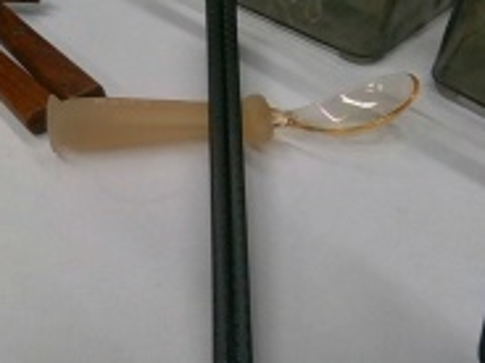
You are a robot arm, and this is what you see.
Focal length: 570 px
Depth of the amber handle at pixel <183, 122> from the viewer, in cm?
20 centimeters
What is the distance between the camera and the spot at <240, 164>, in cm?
18 centimeters
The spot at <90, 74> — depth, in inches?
9 inches
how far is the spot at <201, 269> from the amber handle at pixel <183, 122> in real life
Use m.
0.06 meters
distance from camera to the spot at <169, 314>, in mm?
159 millimeters
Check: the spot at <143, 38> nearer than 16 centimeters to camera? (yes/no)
no
